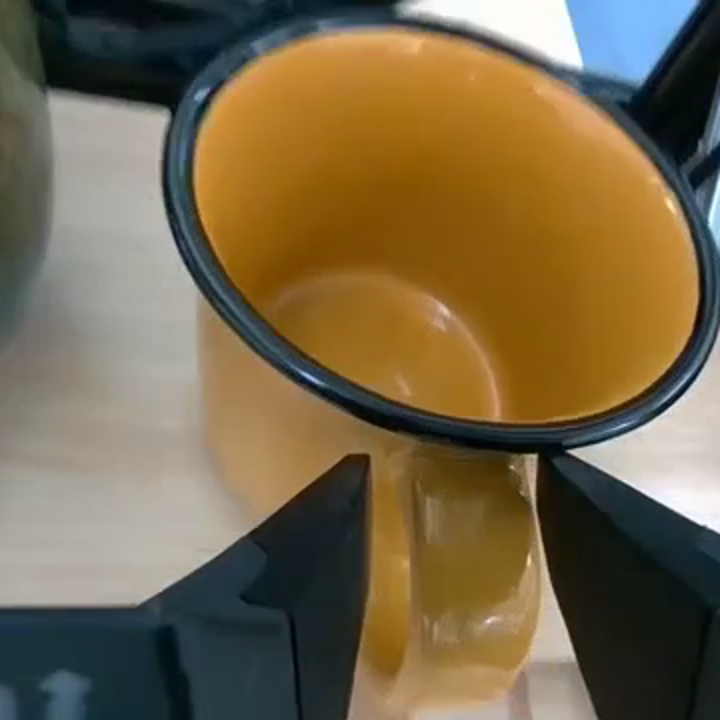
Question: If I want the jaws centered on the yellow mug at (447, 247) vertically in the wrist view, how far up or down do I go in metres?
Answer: 0.027 m up

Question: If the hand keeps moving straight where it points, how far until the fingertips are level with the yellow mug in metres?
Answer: 0.072 m

